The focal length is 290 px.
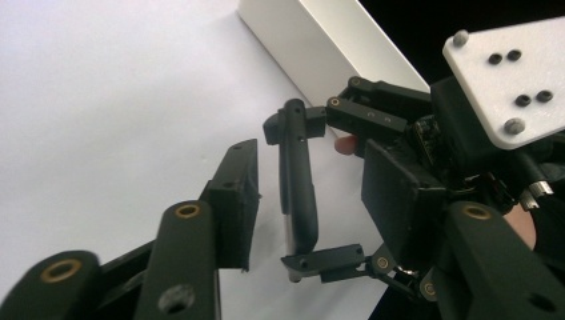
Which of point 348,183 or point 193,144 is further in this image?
point 348,183

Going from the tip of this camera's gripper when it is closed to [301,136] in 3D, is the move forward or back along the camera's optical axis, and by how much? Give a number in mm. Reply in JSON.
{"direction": "forward", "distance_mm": 37}

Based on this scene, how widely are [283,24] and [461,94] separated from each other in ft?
0.864

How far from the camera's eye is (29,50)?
267mm

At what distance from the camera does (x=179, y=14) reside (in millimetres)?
356

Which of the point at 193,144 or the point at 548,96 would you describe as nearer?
the point at 548,96

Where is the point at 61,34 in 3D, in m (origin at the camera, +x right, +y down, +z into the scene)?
(-0.219, -0.125, 0.285)

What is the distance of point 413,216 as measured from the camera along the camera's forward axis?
0.073 m

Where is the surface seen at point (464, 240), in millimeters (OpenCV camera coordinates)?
(38, 17, 59)

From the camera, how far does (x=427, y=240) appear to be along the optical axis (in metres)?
0.077

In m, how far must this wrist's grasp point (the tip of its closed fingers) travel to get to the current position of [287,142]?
0.039

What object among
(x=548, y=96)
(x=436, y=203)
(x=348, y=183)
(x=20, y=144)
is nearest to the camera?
(x=436, y=203)

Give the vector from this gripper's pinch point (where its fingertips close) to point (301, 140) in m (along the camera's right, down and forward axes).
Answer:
(0.000, -0.012, 0.036)

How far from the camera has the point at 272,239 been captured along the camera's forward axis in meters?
0.303

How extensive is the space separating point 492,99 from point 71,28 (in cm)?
36.3

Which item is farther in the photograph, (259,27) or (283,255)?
(259,27)

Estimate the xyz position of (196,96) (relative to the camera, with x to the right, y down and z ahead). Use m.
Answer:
(-0.097, -0.071, 0.324)

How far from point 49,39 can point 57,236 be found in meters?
0.191

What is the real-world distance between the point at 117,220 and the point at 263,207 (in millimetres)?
136

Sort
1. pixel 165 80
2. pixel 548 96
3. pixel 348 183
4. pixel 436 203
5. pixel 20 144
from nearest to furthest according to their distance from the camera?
pixel 436 203 → pixel 548 96 → pixel 20 144 → pixel 165 80 → pixel 348 183

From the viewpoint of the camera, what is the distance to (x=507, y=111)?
0.110 metres

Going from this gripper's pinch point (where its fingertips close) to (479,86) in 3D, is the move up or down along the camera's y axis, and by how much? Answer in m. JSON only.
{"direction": "up", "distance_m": 0.032}

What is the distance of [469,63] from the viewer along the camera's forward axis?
0.390ft

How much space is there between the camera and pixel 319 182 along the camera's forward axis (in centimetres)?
35.5

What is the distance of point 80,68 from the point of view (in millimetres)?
280

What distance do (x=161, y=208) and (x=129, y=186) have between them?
0.035 metres

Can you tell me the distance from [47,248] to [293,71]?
31.1 centimetres
